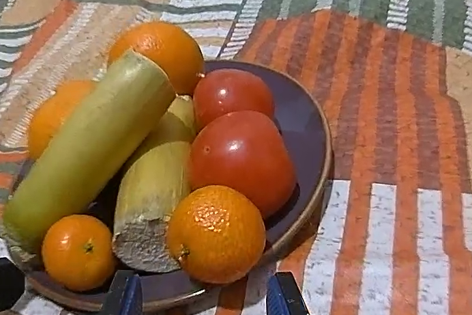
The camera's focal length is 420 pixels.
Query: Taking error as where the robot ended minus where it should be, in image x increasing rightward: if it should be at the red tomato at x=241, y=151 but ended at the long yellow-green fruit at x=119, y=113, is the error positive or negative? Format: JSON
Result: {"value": "negative"}
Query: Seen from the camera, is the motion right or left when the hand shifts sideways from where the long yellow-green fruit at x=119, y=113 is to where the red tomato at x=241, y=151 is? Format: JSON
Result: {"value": "right"}
